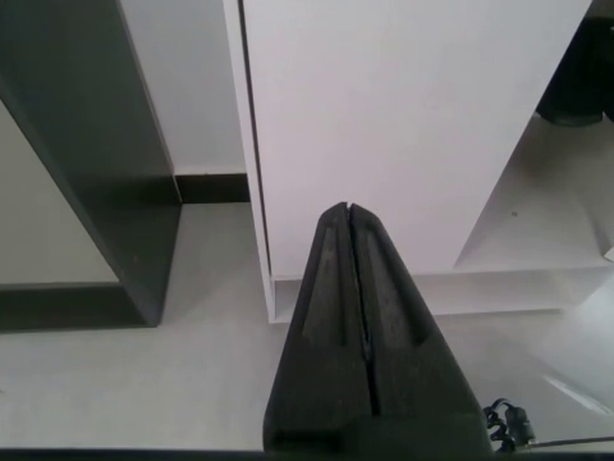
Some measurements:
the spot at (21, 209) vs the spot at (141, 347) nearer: The spot at (21, 209)
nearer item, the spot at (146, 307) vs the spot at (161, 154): The spot at (146, 307)
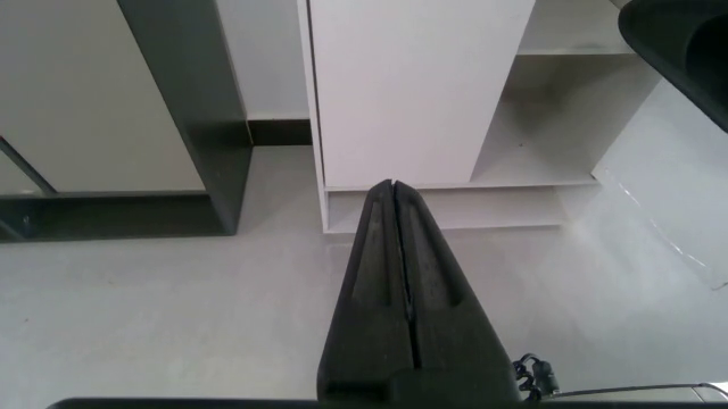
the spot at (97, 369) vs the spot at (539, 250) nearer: The spot at (97, 369)
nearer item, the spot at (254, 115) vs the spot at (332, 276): The spot at (332, 276)
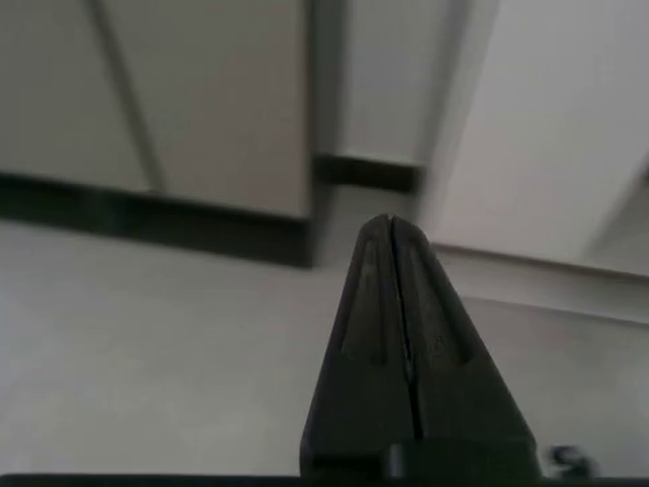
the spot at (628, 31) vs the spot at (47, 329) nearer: The spot at (628, 31)
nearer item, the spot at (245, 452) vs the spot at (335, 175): The spot at (245, 452)
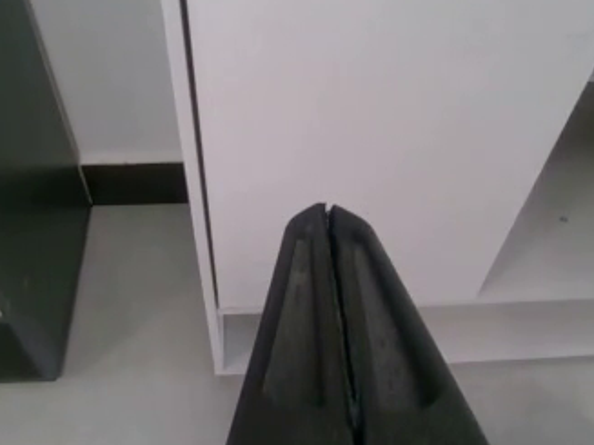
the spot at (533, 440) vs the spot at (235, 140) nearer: The spot at (235, 140)
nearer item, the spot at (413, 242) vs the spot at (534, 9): The spot at (534, 9)
